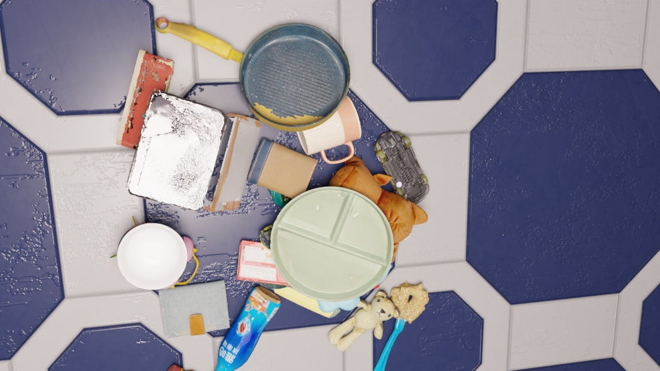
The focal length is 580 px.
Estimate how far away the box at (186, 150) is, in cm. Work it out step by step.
Edge pixels: (138, 140), (248, 171)
Real size ≈ 19.7 cm
Apparent size = √((248 - 138)² + (171 - 140)²) = 114 px
Depth = focal length × real size / apparent size = 580 × 19.7 / 114 = 100.2 cm
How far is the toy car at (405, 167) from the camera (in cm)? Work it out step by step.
Edge pixels: (385, 132), (417, 203)
Real size ≈ 15.7 cm
Apparent size = √((417 - 385)² + (203 - 132)²) = 78 px
Depth = focal length × real size / apparent size = 580 × 15.7 / 78 = 116.7 cm
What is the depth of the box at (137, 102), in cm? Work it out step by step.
Edge pixels: (157, 55), (132, 148)
Real size ≈ 17.0 cm
Apparent size = √((157 - 132)² + (148 - 55)²) = 96 px
Depth = focal length × real size / apparent size = 580 × 17.0 / 96 = 102.7 cm
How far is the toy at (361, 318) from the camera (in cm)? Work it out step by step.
Edge pixels: (339, 349), (391, 300)
Real size ≈ 14.9 cm
Apparent size = √((391 - 339)² + (349 - 300)²) = 71 px
Depth = focal length × real size / apparent size = 580 × 14.9 / 71 = 121.7 cm
